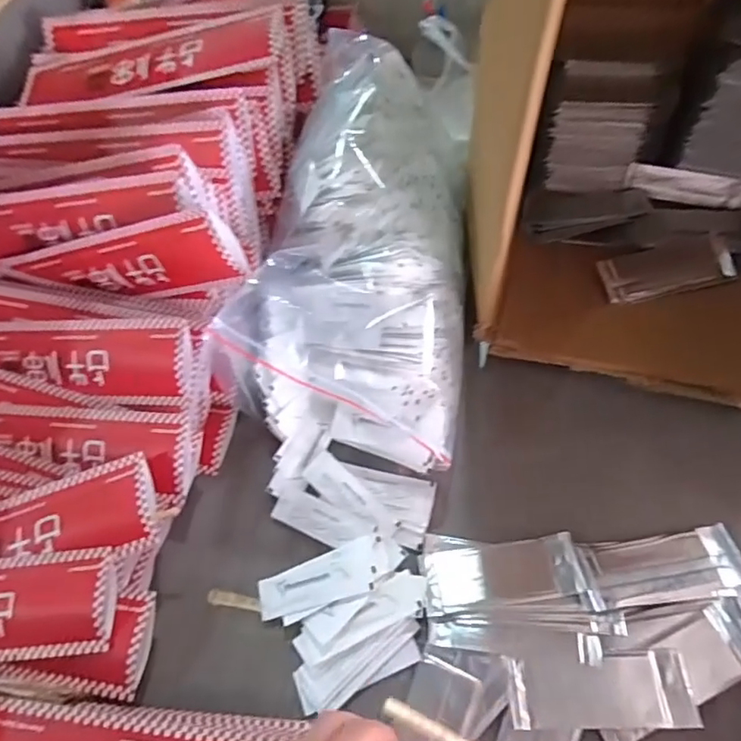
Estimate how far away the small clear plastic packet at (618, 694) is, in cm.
38.3
